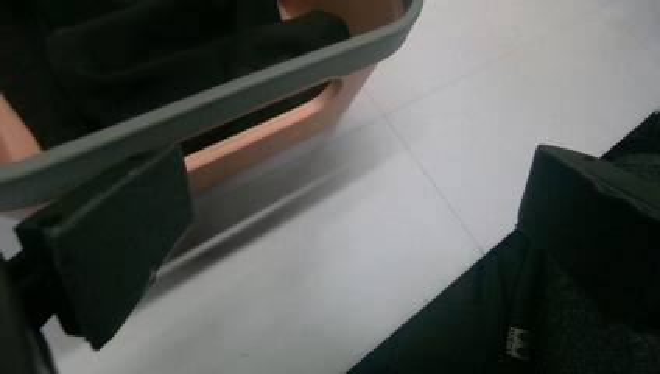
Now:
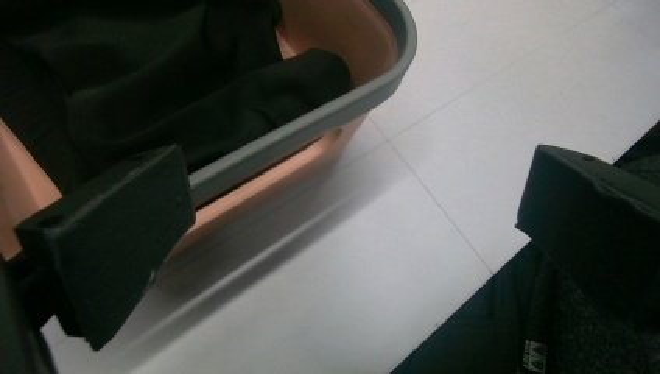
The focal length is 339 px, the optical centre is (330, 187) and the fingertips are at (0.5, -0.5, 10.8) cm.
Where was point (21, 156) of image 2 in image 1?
out of view
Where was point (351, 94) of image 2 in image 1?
[353, 40]
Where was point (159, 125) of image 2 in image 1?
[149, 65]
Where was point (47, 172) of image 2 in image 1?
[21, 116]
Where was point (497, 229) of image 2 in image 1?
[489, 211]
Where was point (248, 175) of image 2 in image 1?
[244, 111]
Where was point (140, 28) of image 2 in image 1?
out of view
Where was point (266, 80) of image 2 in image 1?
[264, 36]
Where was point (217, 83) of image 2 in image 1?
[212, 36]
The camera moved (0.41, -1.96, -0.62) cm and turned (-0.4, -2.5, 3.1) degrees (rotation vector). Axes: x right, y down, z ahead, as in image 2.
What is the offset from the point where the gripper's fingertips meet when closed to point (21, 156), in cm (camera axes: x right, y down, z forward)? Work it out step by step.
Same point in image 1: out of view, so can't triangulate
Depth ~ 17.6 cm
Right of the camera ~ -16.2 cm
Down from the camera ~ -1.6 cm
From the fingertips = (right, down, depth) - fingertips = (-16.2, -1.6, 17.6) - (0.5, -0.5, 10.8) = (-16.7, -1.1, 6.8) cm
Between the fingers? no
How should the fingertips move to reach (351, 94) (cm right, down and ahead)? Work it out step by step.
Same point in image 1: (353, 40)
Lens distortion: small
Corrected for the turn = (353, 40) rotated by (0.4, 2.5, -3.1) degrees = (360, 35)
Disparity in y = 35 - 94 = -59 px
Pixels from centre = 35 - 187 = -152 px
Depth = (focal length * move down - pixels from centre * move ahead) / disparity = (339 * (-1.96) - (-152) * (-0.62)) / (-59) = (-664.44 - 94.24) / (-59) = -758.68 / (-59) = 12.9 cm
Right of the camera = (x - centre x) * depth / focal length = (351 - 330) * 12.9 / 339 = 0.8 cm
Down from the camera = (y - centre y) * depth / focal length = (94 - 187) * 12.9 / 339 = -3.5 cm
From the fingertips = (right, down, depth) - fingertips = (0.8, -3.5, 12.9) - (0.5, -0.5, 10.8) = (0.3, -3.0, 2.1) cm
Between the fingers? no
